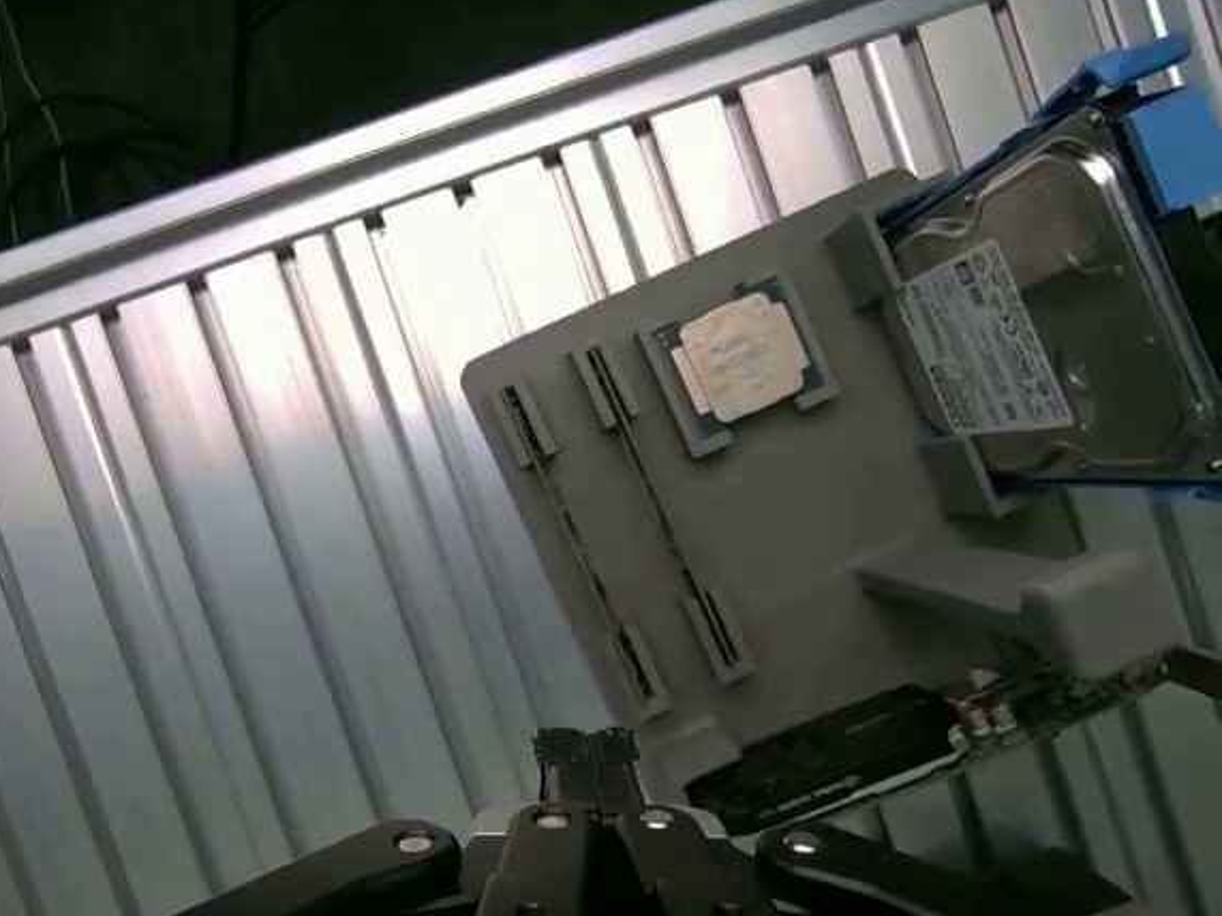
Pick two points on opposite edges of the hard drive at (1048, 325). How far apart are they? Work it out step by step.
Actual size: about 10.0 cm
Opposite edges: (976, 176), (1123, 479)
Size in pixels = sqrt((1123 - 976)^2 + (479 - 176)^2) = 337 px
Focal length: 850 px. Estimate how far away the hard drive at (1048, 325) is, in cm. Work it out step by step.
Distance = focal length * actual size / size in pixels = 850 * 10.0 / 337 = 25.2 cm
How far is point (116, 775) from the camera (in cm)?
35.9
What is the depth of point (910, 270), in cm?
30.4
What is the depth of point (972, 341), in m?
0.28
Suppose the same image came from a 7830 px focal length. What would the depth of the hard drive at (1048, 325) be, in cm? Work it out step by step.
Distance = focal length * actual size / size in pixels = 7830 * 10.0 / 337 = 232.3 cm
